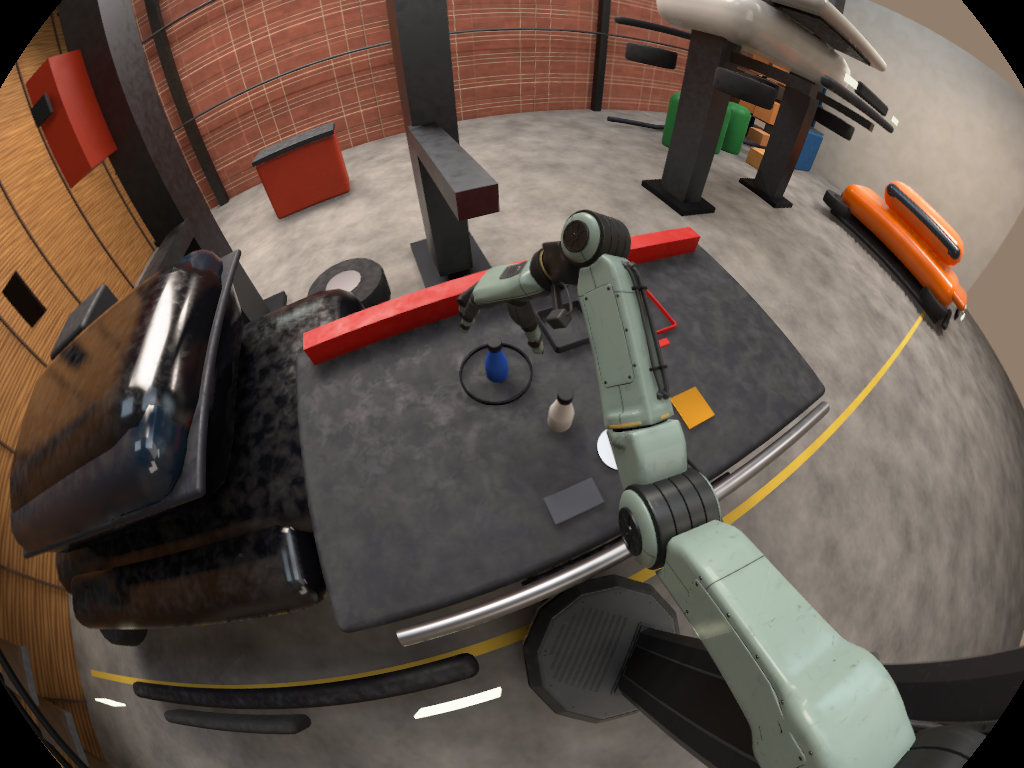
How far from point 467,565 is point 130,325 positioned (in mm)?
1095

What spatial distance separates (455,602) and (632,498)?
431 millimetres

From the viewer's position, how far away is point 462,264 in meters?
2.148

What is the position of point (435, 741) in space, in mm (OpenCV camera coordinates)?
(-308, 1438, 892)

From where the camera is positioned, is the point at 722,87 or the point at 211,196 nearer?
the point at 722,87

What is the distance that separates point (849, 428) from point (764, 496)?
0.992m

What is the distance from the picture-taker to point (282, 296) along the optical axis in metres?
2.153

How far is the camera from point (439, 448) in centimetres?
73.1

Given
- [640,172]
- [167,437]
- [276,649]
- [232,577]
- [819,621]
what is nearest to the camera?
[819,621]

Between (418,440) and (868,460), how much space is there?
263.4 cm

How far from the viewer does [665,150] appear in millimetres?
3719

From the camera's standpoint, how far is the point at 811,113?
2.071 meters

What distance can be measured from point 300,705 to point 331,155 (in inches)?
159.06

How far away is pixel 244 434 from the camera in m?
0.904

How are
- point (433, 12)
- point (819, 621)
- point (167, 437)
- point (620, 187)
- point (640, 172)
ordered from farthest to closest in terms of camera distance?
point (640, 172), point (620, 187), point (433, 12), point (167, 437), point (819, 621)

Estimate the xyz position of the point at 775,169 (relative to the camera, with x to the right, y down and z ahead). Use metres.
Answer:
(3.111, -2.533, 2.850)

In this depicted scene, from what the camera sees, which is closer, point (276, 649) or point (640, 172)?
point (276, 649)

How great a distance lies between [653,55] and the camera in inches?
76.58

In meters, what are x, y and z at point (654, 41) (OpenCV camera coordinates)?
(2.461, -5.915, 3.755)

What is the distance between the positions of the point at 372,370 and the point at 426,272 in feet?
5.022

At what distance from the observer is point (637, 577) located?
50.09 inches

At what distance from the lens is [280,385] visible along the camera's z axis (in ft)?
3.285

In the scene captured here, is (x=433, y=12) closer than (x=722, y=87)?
Yes
